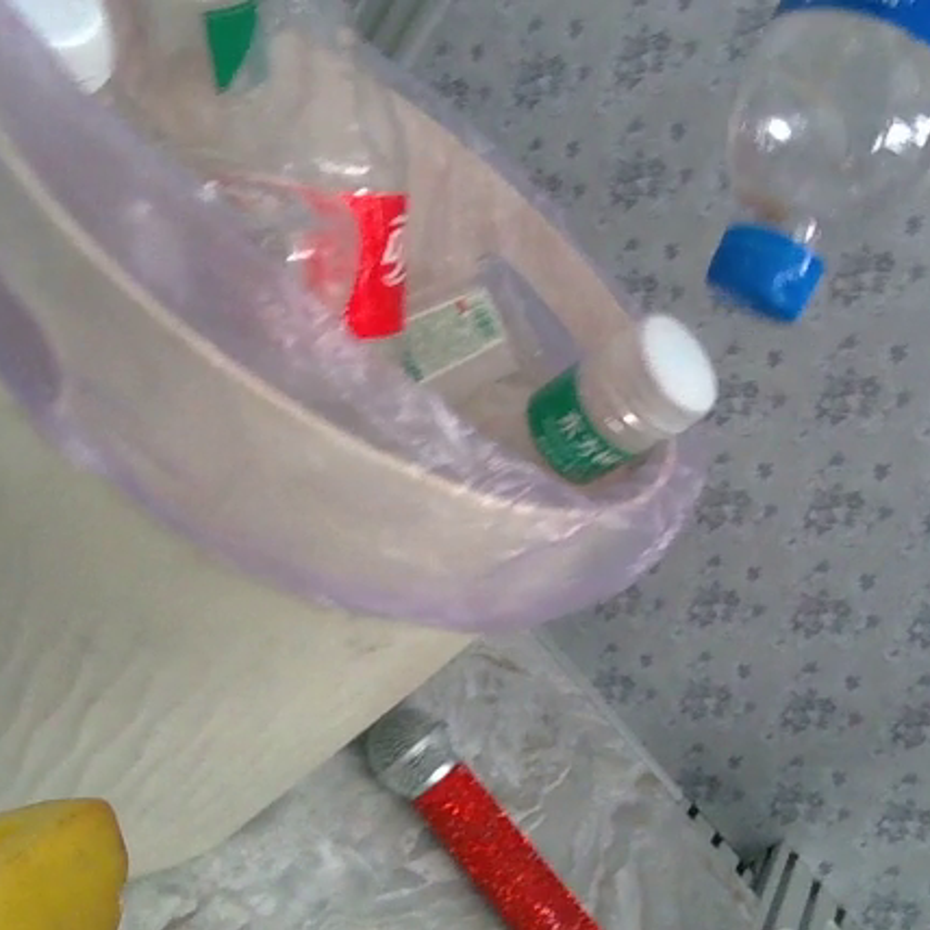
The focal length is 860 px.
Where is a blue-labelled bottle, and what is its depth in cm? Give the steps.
Position in the image: (855, 88)
Edges: (739, 89), (929, 176)
Apparent size = √((929 - 739)² + (176 - 89)²) = 209 px
Real size ≈ 5.8 cm
Depth = focal length · real size / apparent size = 860 · 5.8 / 209 = 23.9 cm
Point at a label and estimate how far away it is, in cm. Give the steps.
Position in the image: (574, 446)
Edges: (543, 389), (602, 475)
Apparent size = √((602 - 543)² + (475 - 389)²) = 104 px
Real size ≈ 3.8 cm
Depth = focal length · real size / apparent size = 860 · 3.8 / 104 = 31.4 cm
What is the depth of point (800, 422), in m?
0.645
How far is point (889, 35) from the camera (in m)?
0.224
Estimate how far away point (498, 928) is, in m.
0.498
